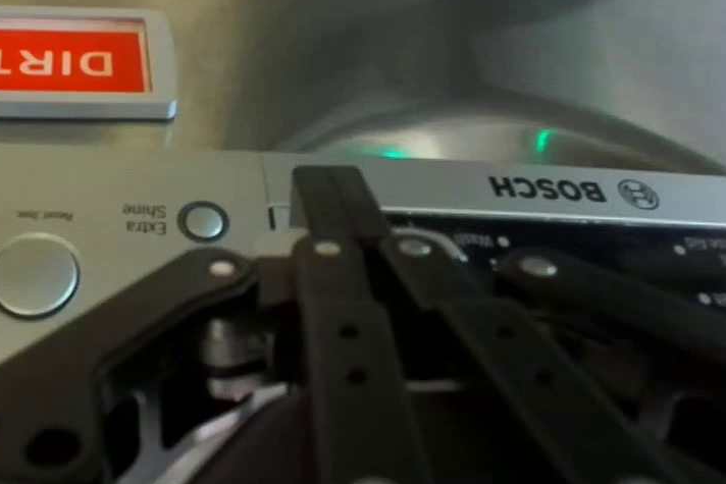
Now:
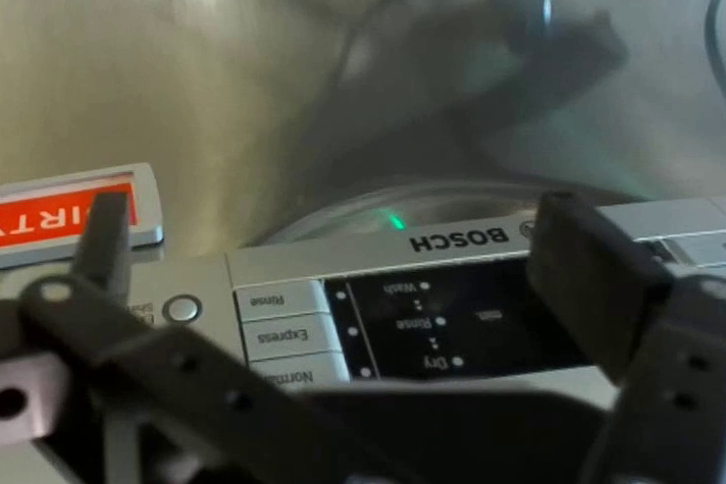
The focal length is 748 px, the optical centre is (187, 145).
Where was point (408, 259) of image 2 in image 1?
[486, 204]
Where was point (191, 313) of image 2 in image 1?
[215, 228]
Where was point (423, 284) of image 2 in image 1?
[502, 240]
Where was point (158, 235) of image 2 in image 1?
[170, 112]
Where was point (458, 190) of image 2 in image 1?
[527, 116]
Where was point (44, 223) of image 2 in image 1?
[24, 67]
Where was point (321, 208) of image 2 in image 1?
[368, 110]
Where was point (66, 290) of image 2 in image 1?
on the gripper
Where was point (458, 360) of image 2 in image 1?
hidden
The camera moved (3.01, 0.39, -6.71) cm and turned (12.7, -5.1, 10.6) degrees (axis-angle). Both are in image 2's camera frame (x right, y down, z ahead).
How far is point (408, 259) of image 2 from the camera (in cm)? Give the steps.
Match in image 1: (486, 204)
Lens distortion: small
With the camera's turn undone = (486, 204) rotated by (-12.7, 5.1, -10.6) degrees = (601, 314)
Parallax in x = 601 - 408 = 193 px
Pixels from centre = 601 - 187 = 414 px
Depth = (focal length * move right - pixels from centre * move ahead) / parallax = (748 * 3.01 - 414 * (-6.71)) / 193 = (2251.48 - (-2777.94)) / 193 = 5029.42 / 193 = 26.1 cm
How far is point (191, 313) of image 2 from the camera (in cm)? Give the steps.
Match in image 1: (215, 228)
Lens distortion: small
With the camera's turn undone = (215, 228) rotated by (-12.7, 5.1, -10.6) degrees = (317, 390)
Parallax in x = 317 - 191 = 126 px
Pixels from centre = 317 - 187 = 130 px
Depth = (focal length * move right - pixels from centre * move ahead) / parallax = (748 * 3.01 - 130 * (-6.71)) / 126 = (2251.48 - (-872.3)) / 126 = 3123.78 / 126 = 24.8 cm
